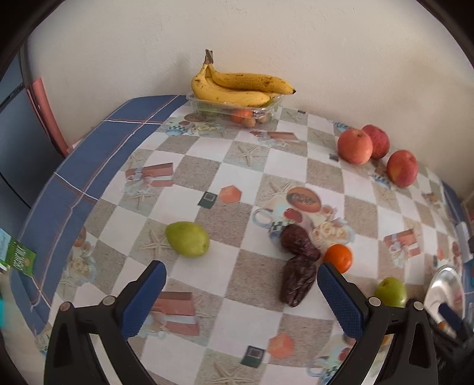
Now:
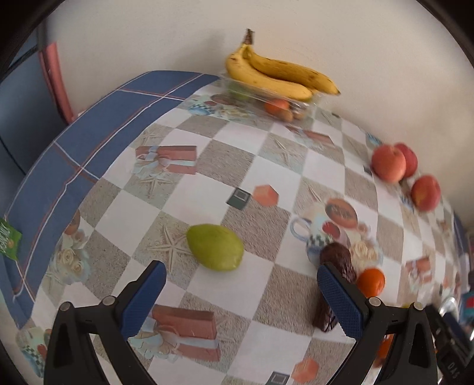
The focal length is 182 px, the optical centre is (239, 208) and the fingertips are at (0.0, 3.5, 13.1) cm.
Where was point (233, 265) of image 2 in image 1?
[200, 250]
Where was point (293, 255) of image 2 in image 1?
[257, 241]
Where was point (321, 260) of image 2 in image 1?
[281, 242]
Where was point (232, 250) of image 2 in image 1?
[197, 238]
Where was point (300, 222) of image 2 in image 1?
[262, 212]
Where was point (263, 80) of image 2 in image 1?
[224, 95]
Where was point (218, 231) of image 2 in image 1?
[187, 225]
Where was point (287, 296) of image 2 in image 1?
[253, 276]
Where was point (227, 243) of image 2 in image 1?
[193, 233]
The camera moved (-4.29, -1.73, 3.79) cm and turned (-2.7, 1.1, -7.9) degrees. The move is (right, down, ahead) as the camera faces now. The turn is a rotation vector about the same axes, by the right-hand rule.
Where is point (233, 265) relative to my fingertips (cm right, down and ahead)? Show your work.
Match in image 1: (200, 250)
Lens distortion: small
Without the rotation = (200, 250) rotated by (2.7, -1.1, 7.9) degrees = (192, 235)
Disparity in x = 192 − 233 = -41 px
Pixels from centre = 192 − 239 = -47 px
Depth = (focal length × move right − pixels from centre × move ahead) ÷ disparity = (182 × (-4.29) − (-47) × 3.79) ÷ (-41) = (-780.78 − (-178.13)) ÷ (-41) = -602.65 ÷ (-41) = 14.7 cm
Right of the camera ≈ -0.6 cm
Down from the camera ≈ 4.7 cm
Offset = (right, down, depth) − fingertips = (-0.6, 4.7, 14.7) − (0.0, 3.5, 13.1) = (-0.6, 1.2, 1.6) cm
Between the fingers? maybe
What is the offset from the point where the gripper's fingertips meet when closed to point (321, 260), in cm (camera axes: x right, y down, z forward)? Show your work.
Match in image 1: (281, 242)
Lens distortion: too large to triangulate
Estimated depth ≈ 15.7 cm
Right of the camera ≈ 7.8 cm
Down from the camera ≈ 5.0 cm
Offset = (right, down, depth) − fingertips = (7.8, 5.0, 15.7) − (0.0, 3.5, 13.1) = (7.8, 1.5, 2.6) cm
Between the fingers? no
